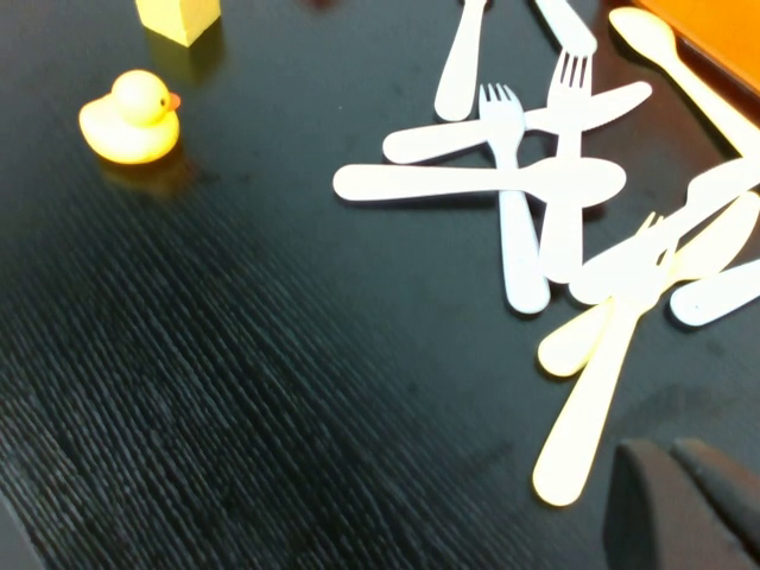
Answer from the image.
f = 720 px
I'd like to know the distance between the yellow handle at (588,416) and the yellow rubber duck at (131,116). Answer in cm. 27.4cm
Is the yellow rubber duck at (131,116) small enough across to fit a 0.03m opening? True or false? false
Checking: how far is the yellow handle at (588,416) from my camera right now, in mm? 332mm
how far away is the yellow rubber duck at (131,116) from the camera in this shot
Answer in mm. 379mm
